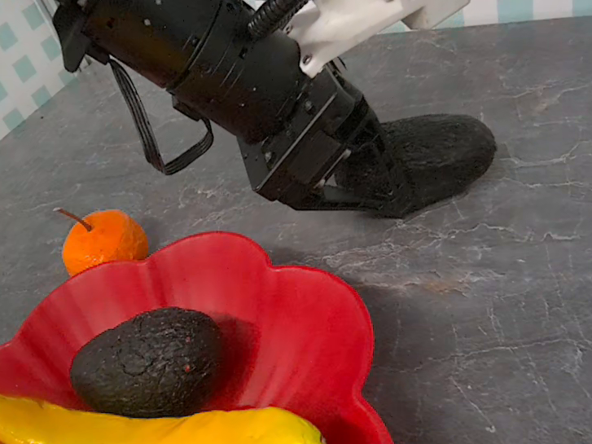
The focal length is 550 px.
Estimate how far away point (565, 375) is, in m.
0.242
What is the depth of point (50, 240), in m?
0.506
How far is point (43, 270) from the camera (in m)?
0.477
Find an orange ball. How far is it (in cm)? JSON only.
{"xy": [105, 236], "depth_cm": 39.7}
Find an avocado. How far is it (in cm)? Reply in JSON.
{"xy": [143, 372], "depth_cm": 28.0}
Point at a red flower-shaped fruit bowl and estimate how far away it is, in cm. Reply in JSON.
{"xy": [295, 324], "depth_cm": 27.6}
